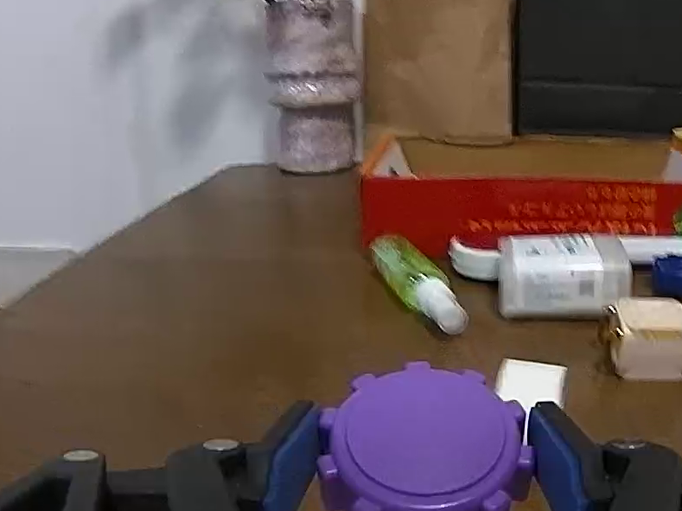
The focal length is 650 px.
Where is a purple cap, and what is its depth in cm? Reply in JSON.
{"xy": [425, 464], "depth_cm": 13.2}
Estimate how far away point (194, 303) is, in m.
0.442
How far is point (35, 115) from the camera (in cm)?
97.9
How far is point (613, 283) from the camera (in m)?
0.383
